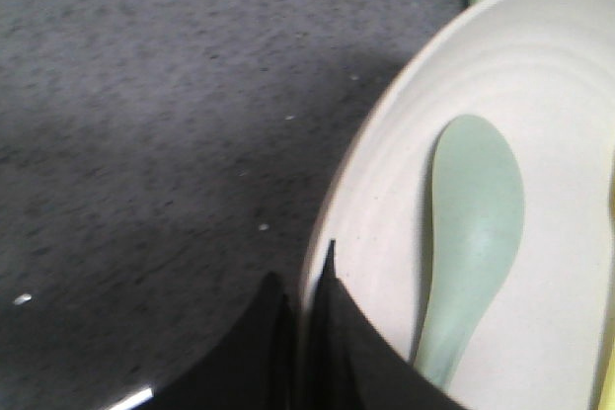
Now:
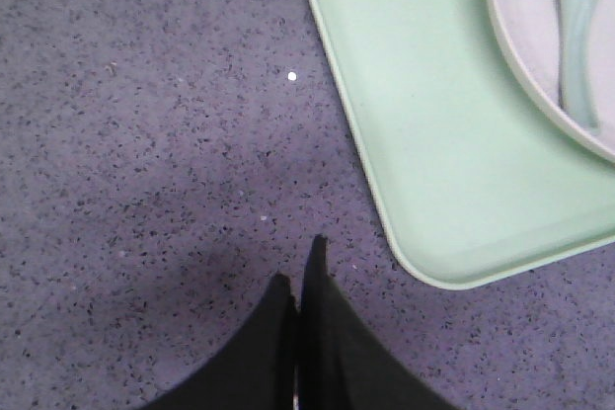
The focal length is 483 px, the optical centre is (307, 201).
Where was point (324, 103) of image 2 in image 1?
hidden
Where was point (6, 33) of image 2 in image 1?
out of view
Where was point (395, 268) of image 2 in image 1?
hidden
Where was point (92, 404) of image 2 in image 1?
hidden
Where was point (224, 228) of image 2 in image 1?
hidden
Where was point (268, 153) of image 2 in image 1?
hidden
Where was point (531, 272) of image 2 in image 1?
hidden
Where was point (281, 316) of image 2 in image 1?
on the gripper
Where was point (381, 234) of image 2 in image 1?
hidden
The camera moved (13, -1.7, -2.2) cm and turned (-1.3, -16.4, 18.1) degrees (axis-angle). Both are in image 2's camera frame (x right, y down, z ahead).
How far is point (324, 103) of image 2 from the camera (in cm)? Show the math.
Same point in image 1: hidden, so can't triangulate
Estimated depth ≈ 27.7 cm
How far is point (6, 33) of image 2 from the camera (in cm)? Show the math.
Same point in image 1: out of view, so can't triangulate
Estimated depth ≈ 26.5 cm
